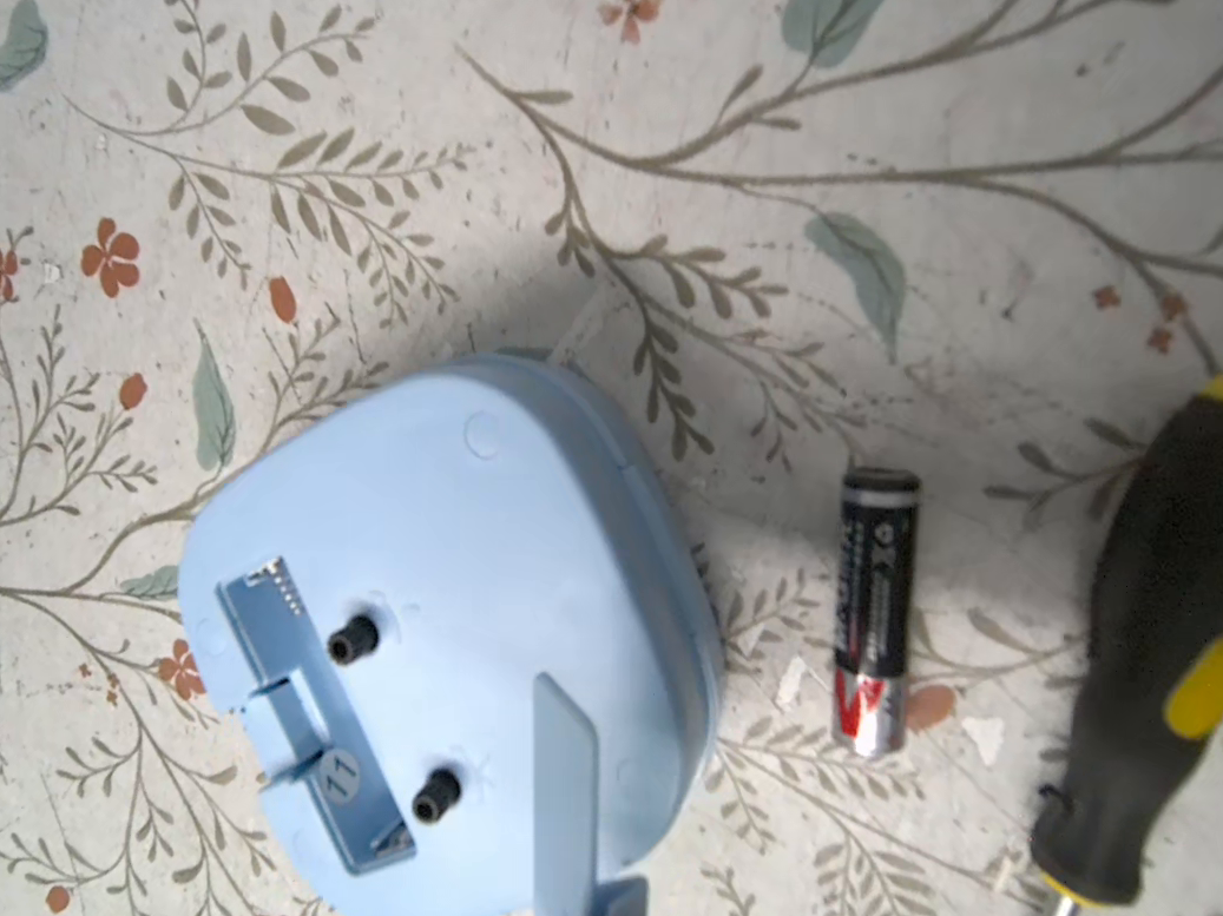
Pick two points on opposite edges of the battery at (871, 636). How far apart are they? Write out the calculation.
Physical span ≈ 4.9 cm
Edges: (864, 755), (882, 468)
Apparent span = sqrt((882 - 864)^2 + (755 - 468)^2) = 288 px
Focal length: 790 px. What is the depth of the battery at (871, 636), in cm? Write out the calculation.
Depth = focal length * physical span / apparent span = 790 * 4.9 / 288 = 13.4 cm
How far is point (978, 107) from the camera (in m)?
0.134
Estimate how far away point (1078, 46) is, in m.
0.128
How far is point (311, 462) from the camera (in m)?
0.137
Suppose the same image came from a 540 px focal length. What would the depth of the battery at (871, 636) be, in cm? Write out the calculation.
Depth = focal length * physical span / apparent span = 540 * 4.9 / 288 = 9.2 cm
